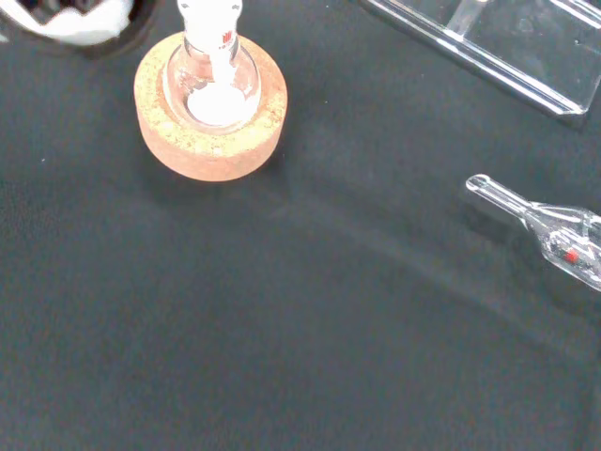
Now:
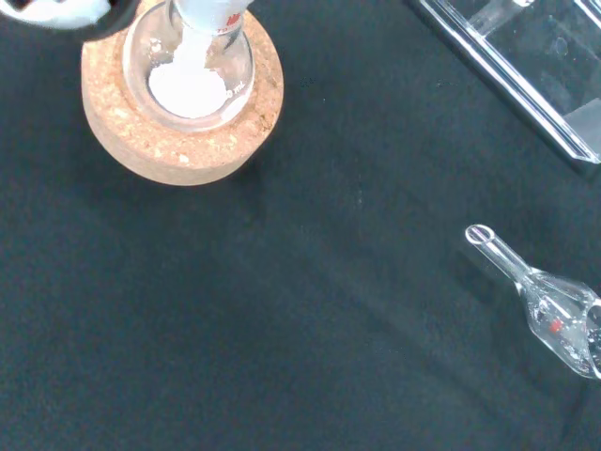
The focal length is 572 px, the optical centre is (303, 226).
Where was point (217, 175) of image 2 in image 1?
[246, 164]
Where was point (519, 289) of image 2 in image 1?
[526, 224]
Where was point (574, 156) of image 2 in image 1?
[559, 112]
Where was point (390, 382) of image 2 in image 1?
[422, 315]
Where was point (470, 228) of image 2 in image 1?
[469, 179]
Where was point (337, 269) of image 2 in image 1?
[359, 229]
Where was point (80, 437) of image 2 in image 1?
[171, 375]
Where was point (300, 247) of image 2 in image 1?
[325, 216]
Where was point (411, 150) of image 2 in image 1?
[408, 129]
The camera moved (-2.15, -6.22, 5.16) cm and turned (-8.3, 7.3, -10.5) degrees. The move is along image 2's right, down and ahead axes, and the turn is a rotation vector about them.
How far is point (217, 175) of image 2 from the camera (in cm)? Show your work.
Match in image 1: (246, 164)
Lens distortion: small
Corrected for the turn = (246, 164) rotated by (8.3, -7.3, 10.5) degrees = (189, 60)
Parallax in y = 60 - 175 = -115 px
Pixels from centre = 60 - 226 = -166 px
Depth = (focal length × move down - pixels from centre × move ahead) / parallax = (572 × (-6.22) - (-166) × 5.16) / (-115) = (-3557.84 - (-856.56)) / (-115) = -2701.28 / (-115) = 23.5 cm
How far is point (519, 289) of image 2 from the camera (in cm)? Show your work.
Match in image 1: (526, 224)
Lens distortion: small
Corrected for the turn = (526, 224) rotated by (8.3, -7.3, 10.5) degrees = (451, 176)
Parallax in y = 176 - 289 = -113 px
Pixels from centre = 176 - 226 = -50 px
Depth = (focal length × move down - pixels from centre × move ahead) / parallax = (572 × (-6.22) - (-50) × 5.16) / (-113) = (-3557.84 - (-258)) / (-113) = -3299.84 / (-113) = 29.2 cm
